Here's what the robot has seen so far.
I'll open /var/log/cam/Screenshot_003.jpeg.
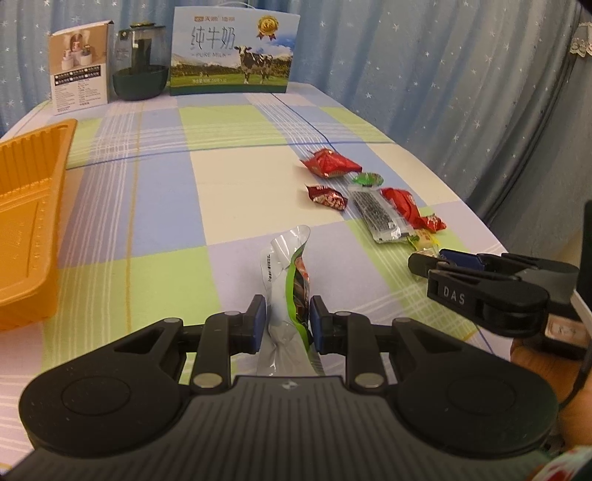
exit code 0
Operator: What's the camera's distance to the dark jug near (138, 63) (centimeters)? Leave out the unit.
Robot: 42.5
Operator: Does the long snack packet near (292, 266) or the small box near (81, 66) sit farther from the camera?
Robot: small box
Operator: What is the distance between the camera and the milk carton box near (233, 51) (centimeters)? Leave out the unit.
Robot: 48.4
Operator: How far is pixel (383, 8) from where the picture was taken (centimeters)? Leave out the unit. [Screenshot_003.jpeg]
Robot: 59.2
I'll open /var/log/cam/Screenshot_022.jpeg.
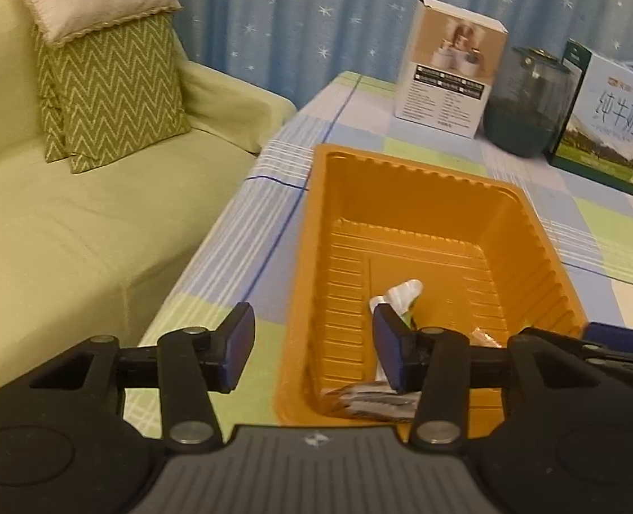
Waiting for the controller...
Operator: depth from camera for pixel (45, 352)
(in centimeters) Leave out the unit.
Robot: 61.9
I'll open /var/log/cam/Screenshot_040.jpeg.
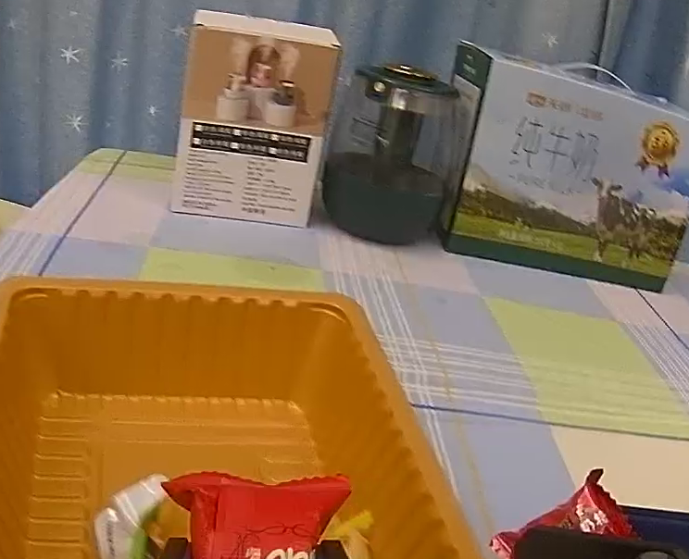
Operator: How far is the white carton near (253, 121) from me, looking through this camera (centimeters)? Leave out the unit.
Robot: 61.6
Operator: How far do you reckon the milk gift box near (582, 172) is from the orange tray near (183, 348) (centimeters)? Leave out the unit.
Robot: 45.9
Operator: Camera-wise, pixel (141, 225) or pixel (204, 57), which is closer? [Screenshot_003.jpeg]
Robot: pixel (141, 225)
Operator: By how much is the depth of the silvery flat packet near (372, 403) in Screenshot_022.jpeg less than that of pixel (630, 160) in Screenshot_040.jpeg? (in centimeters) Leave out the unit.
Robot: 48.1
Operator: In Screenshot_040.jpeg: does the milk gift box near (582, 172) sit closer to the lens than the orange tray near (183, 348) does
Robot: no
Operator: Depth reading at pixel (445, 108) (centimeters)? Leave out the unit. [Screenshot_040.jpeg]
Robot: 63.1
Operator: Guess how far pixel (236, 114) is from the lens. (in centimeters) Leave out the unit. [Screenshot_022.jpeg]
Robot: 108.6
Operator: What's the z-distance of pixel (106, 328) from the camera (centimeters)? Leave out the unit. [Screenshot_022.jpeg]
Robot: 73.7
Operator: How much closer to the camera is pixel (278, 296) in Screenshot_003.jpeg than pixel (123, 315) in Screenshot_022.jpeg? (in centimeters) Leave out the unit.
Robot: 62.4
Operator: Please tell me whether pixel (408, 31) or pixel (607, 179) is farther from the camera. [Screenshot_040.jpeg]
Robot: pixel (408, 31)
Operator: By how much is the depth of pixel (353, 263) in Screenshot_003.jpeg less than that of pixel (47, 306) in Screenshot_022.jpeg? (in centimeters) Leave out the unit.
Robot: 38.2
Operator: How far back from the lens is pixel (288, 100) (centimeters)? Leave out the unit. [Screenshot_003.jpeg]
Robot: 55.9
